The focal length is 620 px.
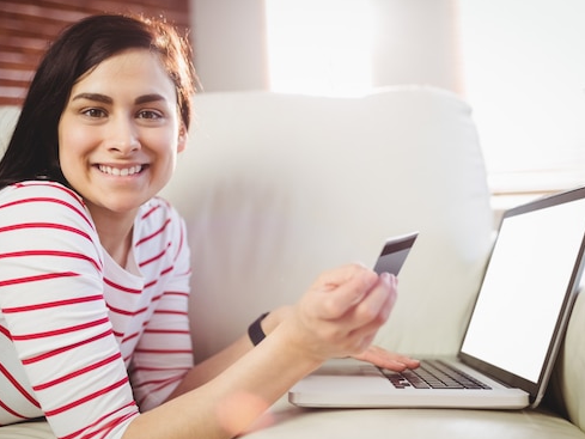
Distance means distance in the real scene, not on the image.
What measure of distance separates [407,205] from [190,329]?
0.48m

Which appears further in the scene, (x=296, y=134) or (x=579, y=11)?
(x=579, y=11)

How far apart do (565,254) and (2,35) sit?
8.66ft

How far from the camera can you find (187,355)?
112 cm

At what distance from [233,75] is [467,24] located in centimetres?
120

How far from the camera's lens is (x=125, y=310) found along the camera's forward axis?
3.11 ft

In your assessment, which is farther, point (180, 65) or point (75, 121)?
point (180, 65)

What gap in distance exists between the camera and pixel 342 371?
3.21ft

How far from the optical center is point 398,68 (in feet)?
9.77

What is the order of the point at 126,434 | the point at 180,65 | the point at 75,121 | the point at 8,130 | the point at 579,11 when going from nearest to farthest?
the point at 126,434, the point at 75,121, the point at 180,65, the point at 8,130, the point at 579,11

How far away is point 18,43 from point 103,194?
7.30 feet

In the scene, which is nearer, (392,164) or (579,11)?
(392,164)

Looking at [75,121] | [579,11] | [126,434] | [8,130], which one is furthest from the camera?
[579,11]

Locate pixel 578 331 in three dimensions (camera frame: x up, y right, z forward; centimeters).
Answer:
(-14, 36, 78)

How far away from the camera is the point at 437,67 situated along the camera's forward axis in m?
2.91

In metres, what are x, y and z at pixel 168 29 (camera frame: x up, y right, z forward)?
(0.33, -0.21, 1.06)

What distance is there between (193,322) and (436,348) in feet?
1.52

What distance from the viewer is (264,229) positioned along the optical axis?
120cm

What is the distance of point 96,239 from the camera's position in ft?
2.69

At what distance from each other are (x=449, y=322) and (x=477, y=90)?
1972 mm

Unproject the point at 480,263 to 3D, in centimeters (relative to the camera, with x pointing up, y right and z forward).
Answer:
(-8, 35, 115)

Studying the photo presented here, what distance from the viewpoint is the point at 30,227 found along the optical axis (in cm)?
75

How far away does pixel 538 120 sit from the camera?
2.75 meters
